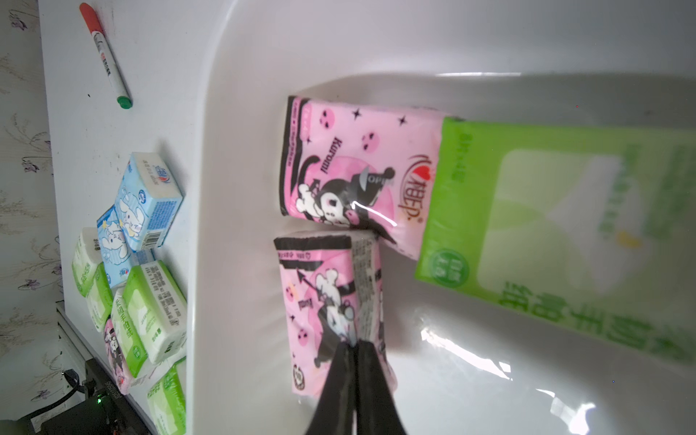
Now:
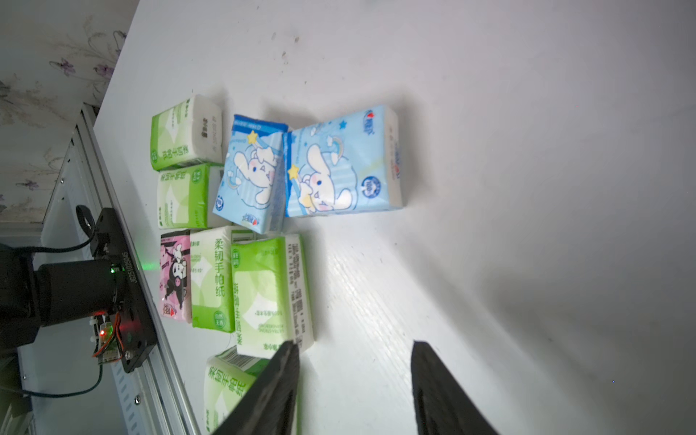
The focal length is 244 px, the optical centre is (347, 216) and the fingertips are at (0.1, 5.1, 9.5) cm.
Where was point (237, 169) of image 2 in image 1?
[105, 248]
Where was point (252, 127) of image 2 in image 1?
[102, 218]
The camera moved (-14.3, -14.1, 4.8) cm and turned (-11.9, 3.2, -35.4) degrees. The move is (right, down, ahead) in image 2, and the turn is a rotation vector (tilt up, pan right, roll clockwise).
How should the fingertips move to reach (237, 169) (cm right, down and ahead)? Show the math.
In image 1: (105, 248)
Lens distortion: small
Without the rotation = (105, 248) rotated by (11.9, -3.2, 35.4) degrees = (107, 32)
Parallax in y = 32 - 169 = -137 px
Pixels from centre = 32 - 216 = -184 px
Depth = (focal length · move down - pixels from centre · move ahead) / parallax = (244 · (-14.1) - (-184) · 4.8) / (-137) = (-3440.4 - (-883.2)) / (-137) = -2557.2 / (-137) = 18.7 cm
Right of the camera ≈ -8.4 cm
Down from the camera ≈ -3.4 cm
From the fingertips = (right, down, depth) - fingertips = (-8.4, -3.4, 18.7) - (0.1, 5.1, 9.5) = (-8.5, -8.5, 9.2) cm
Would closing now pinch that exact spot? no
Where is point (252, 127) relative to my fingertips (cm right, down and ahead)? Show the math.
In image 1: (102, 218)
Lens distortion: small
Without the rotation = (102, 218) rotated by (11.9, -3.2, 35.4) degrees = (118, -3)
Parallax in x = 118 - 252 = -134 px
Pixels from centre = 118 - 347 = -229 px
Depth = (focal length · move right - pixels from centre · move ahead) / parallax = (244 · (-14.3) - (-229) · 4.8) / (-134) = (-3489.2 - (-1099.2)) / (-134) = -2390 / (-134) = 17.8 cm
Right of the camera ≈ -6.9 cm
Down from the camera ≈ -6.1 cm
From the fingertips = (right, down, depth) - fingertips = (-6.9, -6.1, 17.8) - (0.1, 5.1, 9.5) = (-7.0, -11.2, 8.3) cm
Would closing now pinch that exact spot? no
